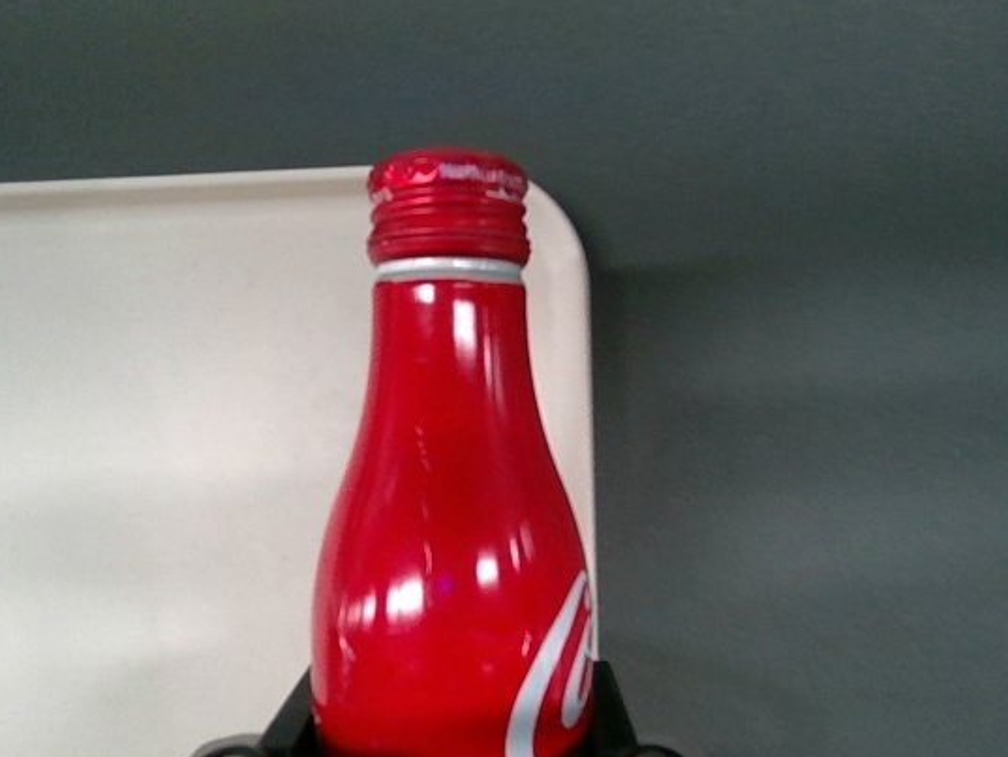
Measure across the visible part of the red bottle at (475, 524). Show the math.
Real span ≈ 4.2 cm
Opposite edges: (331, 524), (573, 524)
Span in pixels = 573 - 331 = 242 px
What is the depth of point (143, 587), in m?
0.223
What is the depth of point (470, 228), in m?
0.118
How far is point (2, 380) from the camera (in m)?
0.218
